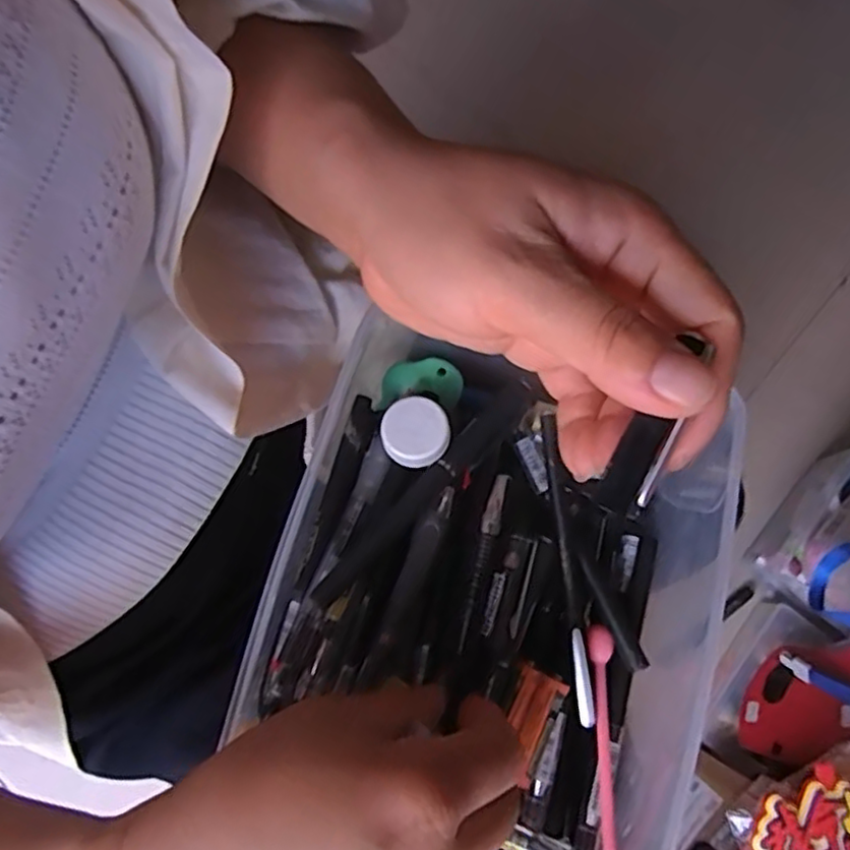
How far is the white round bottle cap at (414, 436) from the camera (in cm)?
29.4
